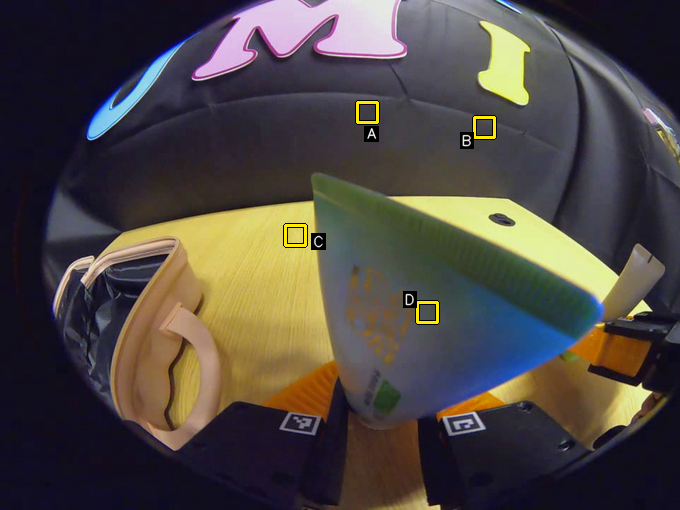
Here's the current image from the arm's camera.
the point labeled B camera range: 12.4 inches
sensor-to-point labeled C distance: 13.2 inches
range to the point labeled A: 12.2 inches
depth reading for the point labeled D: 1.8 inches
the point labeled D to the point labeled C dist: 12.0 inches
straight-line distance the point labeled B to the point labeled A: 9.4 inches
